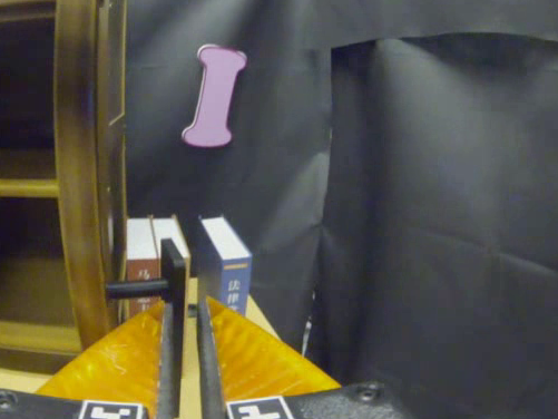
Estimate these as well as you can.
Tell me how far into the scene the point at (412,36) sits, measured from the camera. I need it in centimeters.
67.5 cm

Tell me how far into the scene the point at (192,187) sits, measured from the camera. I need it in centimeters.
110.0 cm

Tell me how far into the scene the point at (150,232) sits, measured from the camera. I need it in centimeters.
55.7 cm

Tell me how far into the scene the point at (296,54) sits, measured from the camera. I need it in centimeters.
108.1 cm

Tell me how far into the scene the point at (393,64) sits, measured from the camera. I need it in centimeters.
74.9 cm

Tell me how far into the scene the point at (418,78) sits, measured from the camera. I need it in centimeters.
70.0 cm

